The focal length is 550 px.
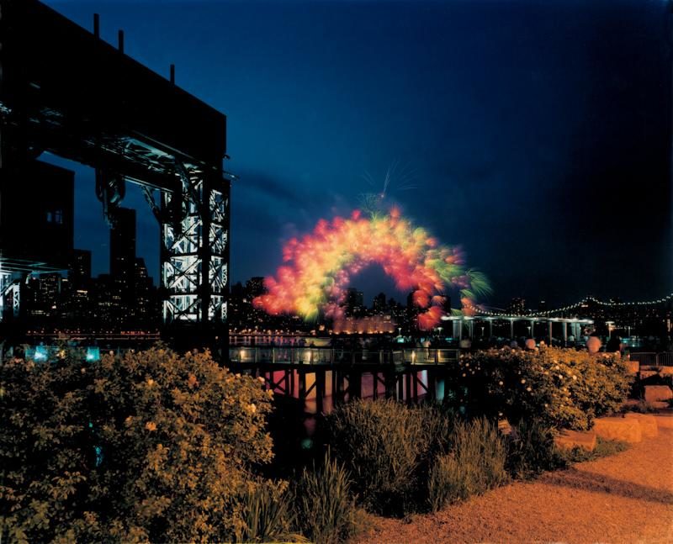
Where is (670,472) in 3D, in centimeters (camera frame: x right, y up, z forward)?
(502, -301, 825)

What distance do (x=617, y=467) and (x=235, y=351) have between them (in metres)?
24.3

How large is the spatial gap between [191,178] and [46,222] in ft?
24.5

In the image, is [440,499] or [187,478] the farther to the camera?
[440,499]

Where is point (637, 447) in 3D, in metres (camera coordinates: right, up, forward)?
(5.45, -3.19, 9.95)

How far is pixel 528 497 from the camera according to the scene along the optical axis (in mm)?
7145

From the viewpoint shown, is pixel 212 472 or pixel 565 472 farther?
pixel 565 472

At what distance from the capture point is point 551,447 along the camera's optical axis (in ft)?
28.7

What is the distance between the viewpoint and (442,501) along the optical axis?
22.4 ft

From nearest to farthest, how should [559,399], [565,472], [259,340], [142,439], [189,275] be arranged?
[142,439]
[565,472]
[559,399]
[189,275]
[259,340]

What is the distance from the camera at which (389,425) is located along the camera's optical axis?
8086 millimetres

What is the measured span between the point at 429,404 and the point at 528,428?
2122mm

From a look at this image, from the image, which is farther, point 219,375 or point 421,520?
point 421,520

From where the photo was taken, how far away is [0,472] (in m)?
4.28

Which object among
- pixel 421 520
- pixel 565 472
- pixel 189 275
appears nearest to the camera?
pixel 421 520

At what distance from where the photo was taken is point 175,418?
4.43 meters

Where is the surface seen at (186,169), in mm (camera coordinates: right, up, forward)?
(-7558, 5166, 27641)

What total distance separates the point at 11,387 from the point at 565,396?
892 centimetres

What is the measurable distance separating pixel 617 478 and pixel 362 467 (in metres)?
3.75

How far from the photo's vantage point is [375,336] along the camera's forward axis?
156ft

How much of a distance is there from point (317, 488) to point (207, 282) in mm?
21312

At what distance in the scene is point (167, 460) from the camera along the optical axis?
14.4 feet

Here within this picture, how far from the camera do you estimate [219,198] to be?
93.5 feet
